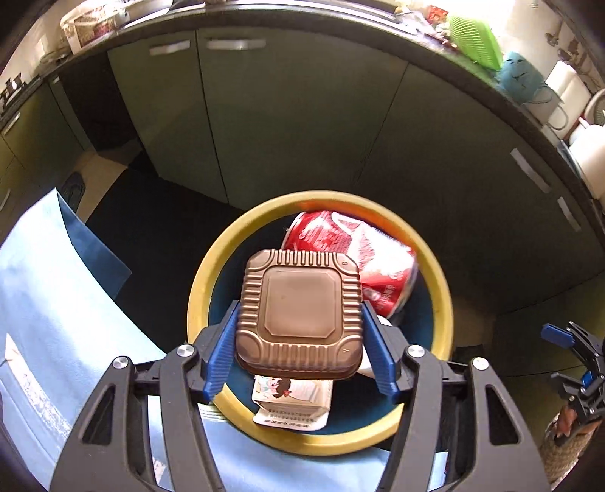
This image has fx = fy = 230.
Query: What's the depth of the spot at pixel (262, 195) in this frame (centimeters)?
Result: Approx. 73.2 centimeters
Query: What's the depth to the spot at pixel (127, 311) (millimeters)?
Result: Approx. 707 millimeters
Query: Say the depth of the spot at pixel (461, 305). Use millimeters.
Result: Approx. 849 millimeters
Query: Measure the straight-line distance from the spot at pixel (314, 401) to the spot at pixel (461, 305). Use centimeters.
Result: Approx. 103.5 centimeters
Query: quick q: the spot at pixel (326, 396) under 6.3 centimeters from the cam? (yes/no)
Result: No
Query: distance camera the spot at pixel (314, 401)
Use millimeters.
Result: Approx. 129 millimeters
